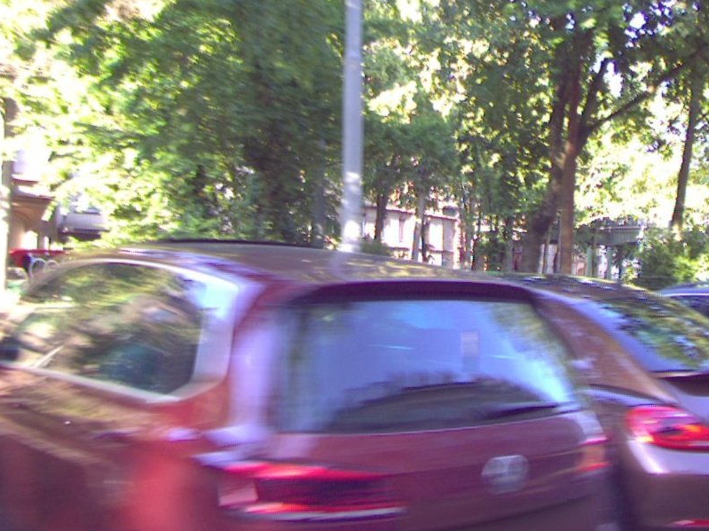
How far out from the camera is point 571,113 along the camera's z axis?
16.7m

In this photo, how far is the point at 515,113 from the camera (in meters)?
17.4

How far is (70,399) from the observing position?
3.25 metres

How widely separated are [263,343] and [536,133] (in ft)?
53.1

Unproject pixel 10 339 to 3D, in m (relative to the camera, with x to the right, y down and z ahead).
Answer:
(-1.65, 0.34, 4.25)

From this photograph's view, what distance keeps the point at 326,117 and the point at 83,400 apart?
38.0ft

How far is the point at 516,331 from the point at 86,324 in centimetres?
167

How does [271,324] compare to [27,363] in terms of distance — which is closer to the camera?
[271,324]

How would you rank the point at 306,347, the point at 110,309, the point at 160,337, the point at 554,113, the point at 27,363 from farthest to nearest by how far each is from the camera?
the point at 554,113
the point at 27,363
the point at 110,309
the point at 160,337
the point at 306,347

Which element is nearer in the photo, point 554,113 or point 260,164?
point 260,164

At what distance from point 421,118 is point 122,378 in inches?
793

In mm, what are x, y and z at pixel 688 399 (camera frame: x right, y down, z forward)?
(1660, 639, 4321)

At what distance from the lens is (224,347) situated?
269cm

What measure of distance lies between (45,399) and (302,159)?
13524 mm

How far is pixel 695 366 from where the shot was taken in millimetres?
4314

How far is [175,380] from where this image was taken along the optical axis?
282 centimetres

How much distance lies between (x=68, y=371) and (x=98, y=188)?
1474cm

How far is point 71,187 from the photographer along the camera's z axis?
62.0ft

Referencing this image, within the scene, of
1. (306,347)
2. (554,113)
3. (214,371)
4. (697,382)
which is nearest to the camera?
(306,347)

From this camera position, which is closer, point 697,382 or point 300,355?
point 300,355

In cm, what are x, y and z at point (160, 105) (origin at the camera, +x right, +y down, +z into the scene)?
(-371, -293, 1700)

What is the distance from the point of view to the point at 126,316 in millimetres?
3234

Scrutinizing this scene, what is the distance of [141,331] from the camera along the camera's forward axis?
122 inches
